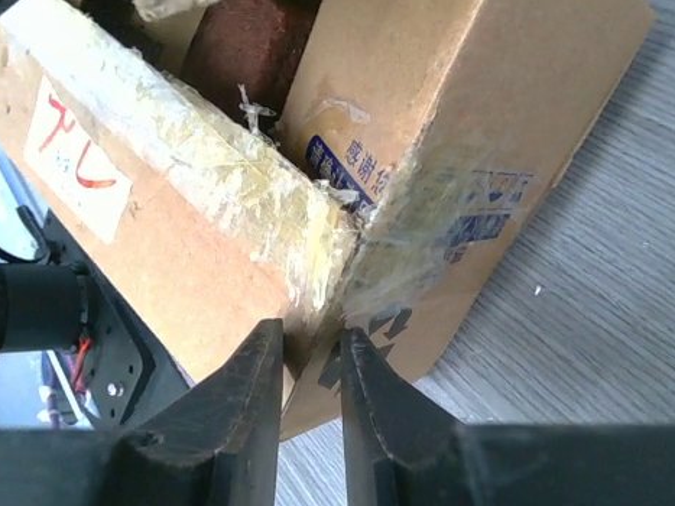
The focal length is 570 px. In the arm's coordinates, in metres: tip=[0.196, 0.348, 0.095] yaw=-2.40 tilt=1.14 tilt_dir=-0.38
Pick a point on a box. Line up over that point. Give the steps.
Box: pixel (469, 54)
Where the gripper would land: (417, 338)
Error right in the image ≈ 0.050 m
Error up in the image ≈ 0.060 m
Image right, in the arm's axes = (cos(yaw), sin(yaw)) = (cos(-2.40), sin(-2.40)) = (-0.737, -0.675)
Image up, in the arm's axes = (-sin(yaw), cos(yaw)) = (0.675, -0.737)
Move = error right × image right + error up × image up = 0.050 × (-0.737, -0.675) + 0.060 × (0.675, -0.737) = (0.004, -0.078) m
Goal = tip + move = (0.196, 0.348) + (0.004, -0.078) = (0.200, 0.270) m
Distance to move = √(0.004² + (-0.078)²) = 0.078 m
Lined up already (within 0.02 m)? 0.078 ≥ 0.02, so no
